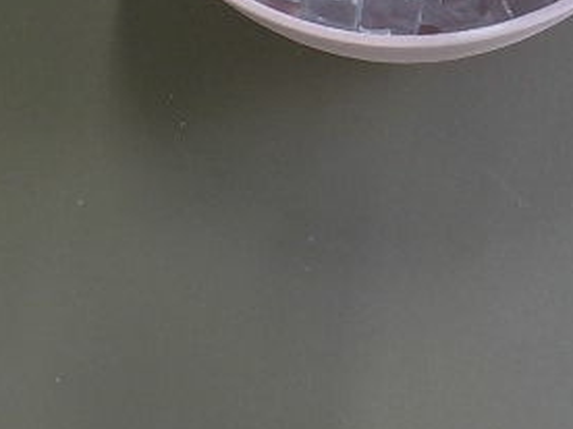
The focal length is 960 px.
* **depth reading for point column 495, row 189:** 35.9 cm
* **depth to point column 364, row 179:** 36.6 cm
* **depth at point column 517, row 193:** 35.7 cm
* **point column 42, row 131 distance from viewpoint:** 38.6 cm
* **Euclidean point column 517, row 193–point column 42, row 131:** 18.5 cm
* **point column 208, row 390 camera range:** 36.1 cm
